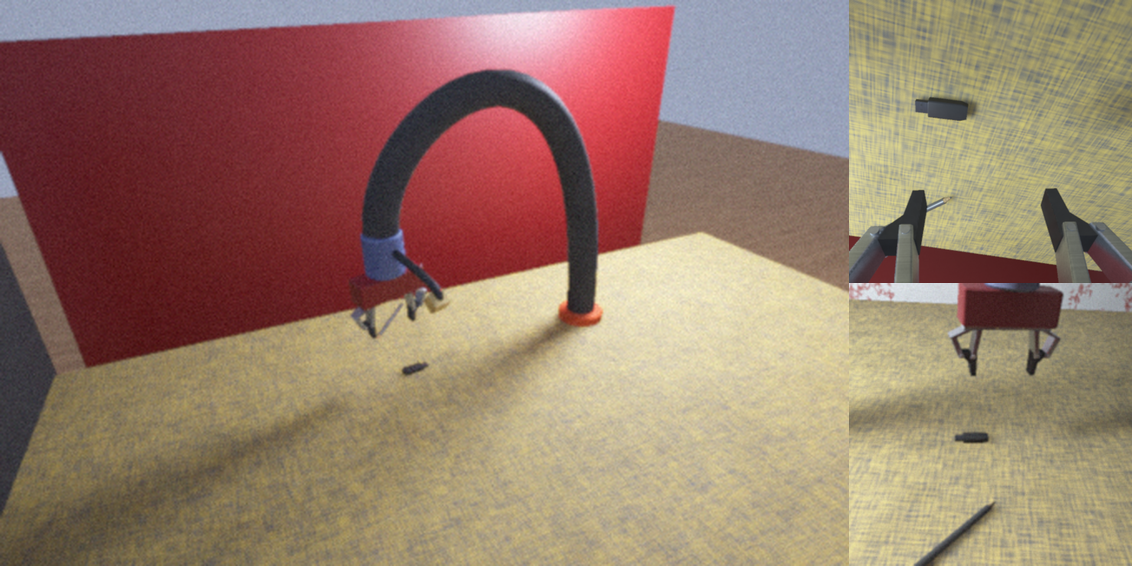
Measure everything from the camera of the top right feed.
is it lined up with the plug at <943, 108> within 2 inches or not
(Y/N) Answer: Y
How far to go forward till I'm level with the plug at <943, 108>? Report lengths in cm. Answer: 10
